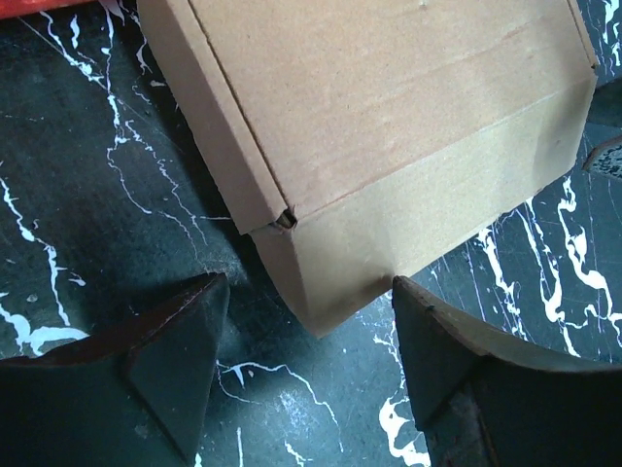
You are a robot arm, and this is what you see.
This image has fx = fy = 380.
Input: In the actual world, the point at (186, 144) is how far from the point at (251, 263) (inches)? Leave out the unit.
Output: 2.2
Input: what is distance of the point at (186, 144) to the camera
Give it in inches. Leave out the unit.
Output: 6.0
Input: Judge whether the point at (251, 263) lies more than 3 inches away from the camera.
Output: yep
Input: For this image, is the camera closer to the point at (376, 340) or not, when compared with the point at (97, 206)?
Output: nope
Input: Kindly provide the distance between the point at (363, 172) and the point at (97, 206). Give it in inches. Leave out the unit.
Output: 3.8
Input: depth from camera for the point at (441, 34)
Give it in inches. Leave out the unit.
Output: 5.6
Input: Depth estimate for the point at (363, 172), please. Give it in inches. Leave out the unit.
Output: 4.9
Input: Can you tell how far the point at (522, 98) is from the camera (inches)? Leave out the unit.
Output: 6.2
